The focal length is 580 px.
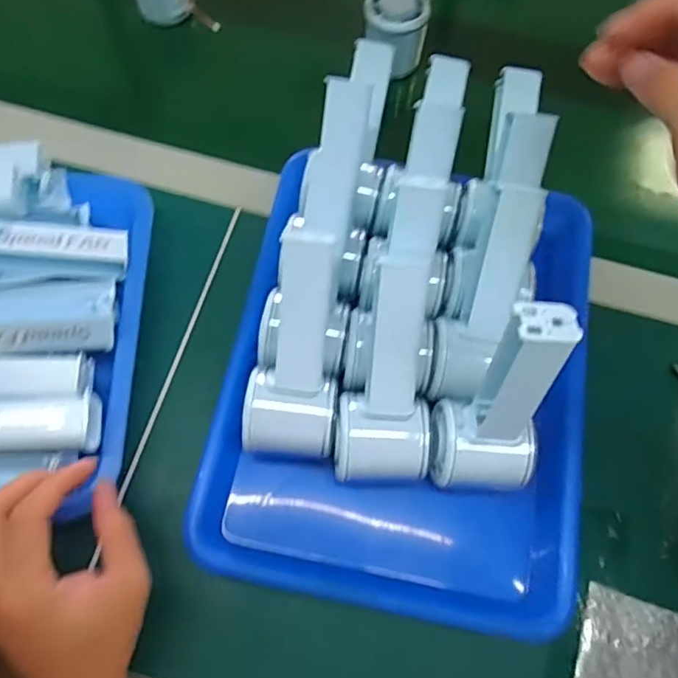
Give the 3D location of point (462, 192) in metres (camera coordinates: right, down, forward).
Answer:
(0.093, -0.110, 0.442)

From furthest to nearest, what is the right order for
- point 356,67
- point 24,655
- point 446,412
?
point 356,67, point 446,412, point 24,655

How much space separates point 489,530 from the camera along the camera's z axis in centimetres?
40.0

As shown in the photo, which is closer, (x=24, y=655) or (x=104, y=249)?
(x=24, y=655)

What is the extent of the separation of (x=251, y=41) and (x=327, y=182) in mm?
327

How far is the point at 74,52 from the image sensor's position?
77.6cm

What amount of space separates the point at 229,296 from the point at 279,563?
221mm

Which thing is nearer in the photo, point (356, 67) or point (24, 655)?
point (24, 655)

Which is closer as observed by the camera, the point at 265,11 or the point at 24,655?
the point at 24,655

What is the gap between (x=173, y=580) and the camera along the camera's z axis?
41.6 cm

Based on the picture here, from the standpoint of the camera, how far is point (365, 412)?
1.217 feet

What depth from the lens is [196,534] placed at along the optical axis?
1.217ft

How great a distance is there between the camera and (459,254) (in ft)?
1.368

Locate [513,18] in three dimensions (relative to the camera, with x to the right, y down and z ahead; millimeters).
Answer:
(266, -490, 909)

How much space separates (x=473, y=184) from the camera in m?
0.442

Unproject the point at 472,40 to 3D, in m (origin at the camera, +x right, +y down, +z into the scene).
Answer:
(0.217, -0.486, 0.962)

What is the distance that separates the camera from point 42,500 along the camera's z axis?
0.304 m

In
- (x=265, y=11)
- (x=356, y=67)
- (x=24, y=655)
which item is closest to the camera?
(x=24, y=655)

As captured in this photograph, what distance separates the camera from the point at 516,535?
393 mm

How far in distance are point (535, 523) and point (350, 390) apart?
154 mm

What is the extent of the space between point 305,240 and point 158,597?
0.276m

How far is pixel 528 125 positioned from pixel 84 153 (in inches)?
14.73

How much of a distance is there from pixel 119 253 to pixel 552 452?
0.342m
